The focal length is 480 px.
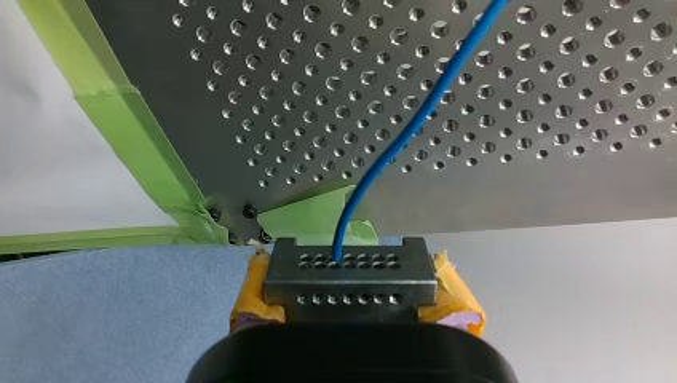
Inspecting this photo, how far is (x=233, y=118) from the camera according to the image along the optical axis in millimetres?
297

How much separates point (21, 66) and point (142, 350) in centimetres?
33.1

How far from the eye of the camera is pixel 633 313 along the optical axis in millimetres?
447

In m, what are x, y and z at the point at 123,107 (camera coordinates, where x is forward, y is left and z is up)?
(0.302, 0.136, 0.061)

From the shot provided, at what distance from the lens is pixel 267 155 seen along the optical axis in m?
0.317

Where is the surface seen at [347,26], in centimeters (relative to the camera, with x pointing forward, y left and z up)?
(24.4, -0.3, 9.0)

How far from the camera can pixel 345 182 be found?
0.328m

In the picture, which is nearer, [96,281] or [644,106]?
[644,106]

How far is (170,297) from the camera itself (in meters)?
0.473

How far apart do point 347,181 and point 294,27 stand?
112mm

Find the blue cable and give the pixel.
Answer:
[399,136]

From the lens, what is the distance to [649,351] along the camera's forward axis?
0.499 meters

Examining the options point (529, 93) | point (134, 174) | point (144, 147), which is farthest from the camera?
point (134, 174)

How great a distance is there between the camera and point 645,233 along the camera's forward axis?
368 millimetres

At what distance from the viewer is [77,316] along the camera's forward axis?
0.490 meters

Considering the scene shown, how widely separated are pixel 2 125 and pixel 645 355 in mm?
616

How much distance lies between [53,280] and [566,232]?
46.3cm

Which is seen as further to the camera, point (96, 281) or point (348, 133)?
point (96, 281)
